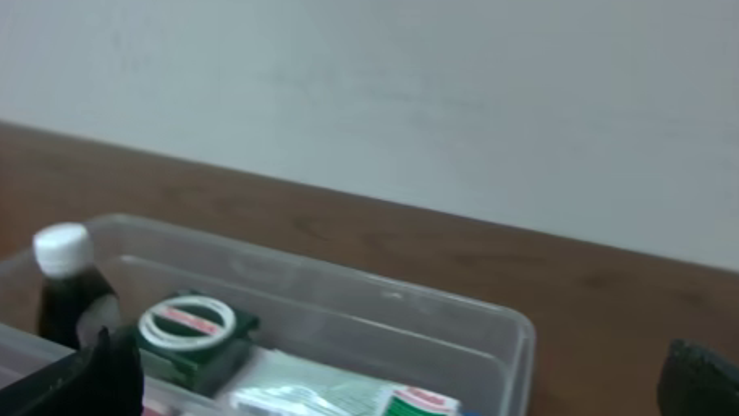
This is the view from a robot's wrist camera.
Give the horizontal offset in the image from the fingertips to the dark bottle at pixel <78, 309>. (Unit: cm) left: 20.0
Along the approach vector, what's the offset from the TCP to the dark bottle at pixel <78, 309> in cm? 18.9
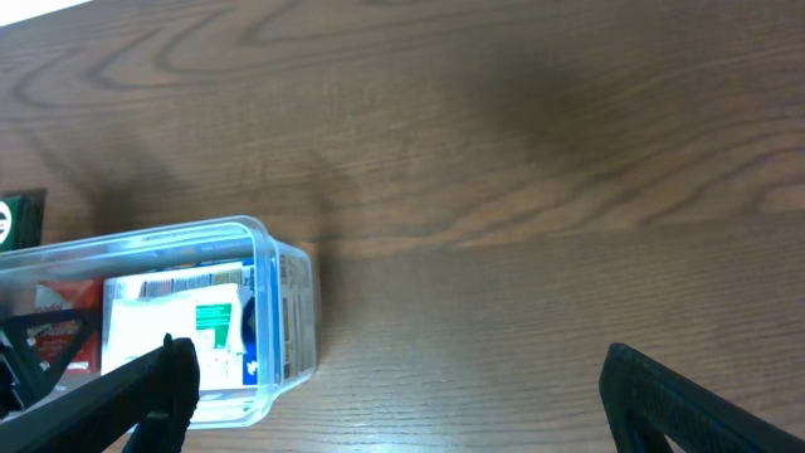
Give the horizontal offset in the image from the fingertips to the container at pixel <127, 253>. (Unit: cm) left: 20.2
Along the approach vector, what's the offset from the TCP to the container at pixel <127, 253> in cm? 19.1
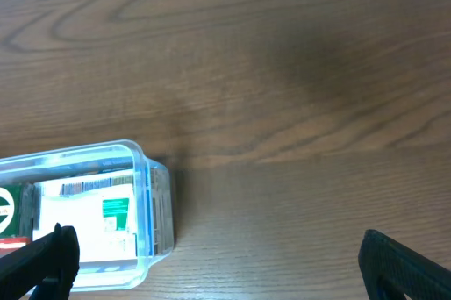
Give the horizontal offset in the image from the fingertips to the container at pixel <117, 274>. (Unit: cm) left: 10.1
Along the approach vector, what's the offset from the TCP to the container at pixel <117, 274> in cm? 13.1
